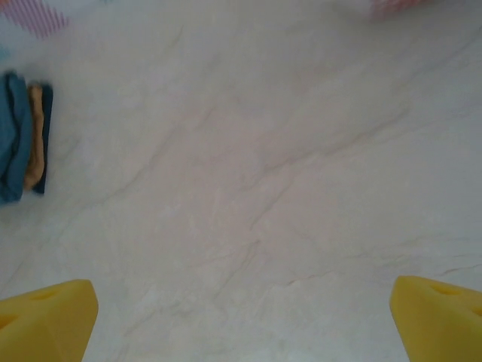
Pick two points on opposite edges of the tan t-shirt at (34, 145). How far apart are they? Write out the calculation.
Actual size ~ 18.6 cm
Opposite edges: (33, 187), (38, 83)
Apparent size = sqrt((38 - 33)**2 + (187 - 83)**2) = 104 px
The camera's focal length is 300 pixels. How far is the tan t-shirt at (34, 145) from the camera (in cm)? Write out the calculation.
Distance from the camera = focal length * actual size / apparent size = 300 * 18.6 / 104 = 53.7 cm
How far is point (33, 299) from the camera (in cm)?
7.7
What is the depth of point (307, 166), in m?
0.31
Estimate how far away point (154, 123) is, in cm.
41.6
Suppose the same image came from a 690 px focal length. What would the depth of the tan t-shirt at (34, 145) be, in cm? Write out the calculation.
Distance from the camera = focal length * actual size / apparent size = 690 * 18.6 / 104 = 123.4 cm
